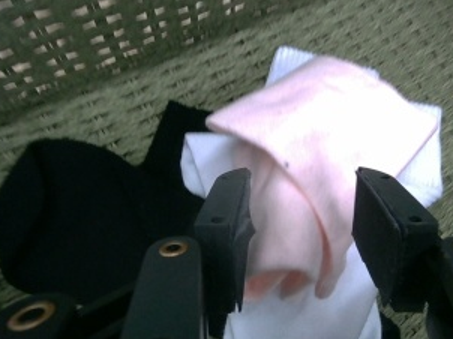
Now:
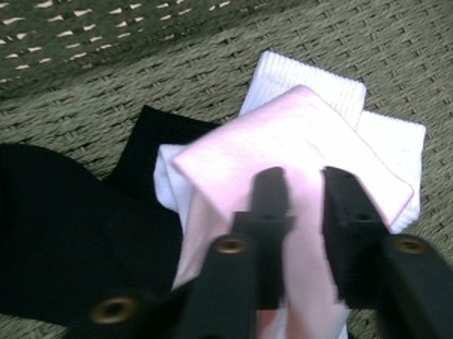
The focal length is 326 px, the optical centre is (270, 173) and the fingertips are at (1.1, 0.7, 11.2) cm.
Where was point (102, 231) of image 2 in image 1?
[135, 214]
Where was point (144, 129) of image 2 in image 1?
[170, 122]
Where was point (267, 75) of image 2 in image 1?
[283, 68]
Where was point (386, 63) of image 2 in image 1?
[396, 53]
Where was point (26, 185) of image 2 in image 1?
[65, 176]
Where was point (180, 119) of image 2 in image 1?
[203, 113]
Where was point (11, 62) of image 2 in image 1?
[51, 68]
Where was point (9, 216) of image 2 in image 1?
[51, 206]
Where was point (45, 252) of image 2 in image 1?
[83, 238]
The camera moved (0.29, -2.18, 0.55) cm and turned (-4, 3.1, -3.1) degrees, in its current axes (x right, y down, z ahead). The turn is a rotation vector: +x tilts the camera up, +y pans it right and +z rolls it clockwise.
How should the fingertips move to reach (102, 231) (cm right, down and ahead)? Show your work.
Same point in image 1: (135, 214)
Lens distortion: small
Without the rotation = (135, 214) rotated by (4, -3.1, 3.1) degrees = (113, 184)
Disparity in y = 184 - 231 = -47 px
Pixels from centre = 184 - 173 = 11 px
Depth = (focal length * move down - pixels from centre * move ahead) / disparity = (326 * (-2.18) - 11 * 0.55) / (-47) = (-710.68 - 6.05) / (-47) = -716.73 / (-47) = 15.2 cm
Right of the camera = (x - centre x) * depth / focal length = (102 - 270) * 15.2 / 326 = -7.8 cm
Down from the camera = (y - centre y) * depth / focal length = (231 - 173) * 15.2 / 326 = 2.7 cm
Offset = (right, down, depth) - fingertips = (-7.8, 2.7, 15.2) - (1.1, 0.7, 11.2) = (-8.9, 2.0, 4.0) cm
If I closed now, would that point be between the fingertips? no
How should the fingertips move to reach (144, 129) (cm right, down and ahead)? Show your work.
Same point in image 1: (170, 122)
Lens distortion: small
Without the rotation = (170, 122) rotated by (4, -3.1, 3.1) degrees = (152, 91)
Disparity in y = 91 - 129 = -38 px
Pixels from centre = 91 - 173 = -82 px
Depth = (focal length * move down - pixels from centre * move ahead) / disparity = (326 * (-2.18) - (-82) * 0.55) / (-38) = (-710.68 - (-45.1)) / (-38) = -665.58 / (-38) = 17.5 cm
Right of the camera = (x - centre x) * depth / focal length = (144 - 270) * 17.5 / 326 = -6.8 cm
Down from the camera = (y - centre y) * depth / focal length = (129 - 173) * 17.5 / 326 = -2.4 cm
Offset = (right, down, depth) - fingertips = (-6.8, -2.4, 17.5) - (1.1, 0.7, 11.2) = (-7.9, -3.1, 6.3) cm
If I closed now, would that point be between the fingertips? no
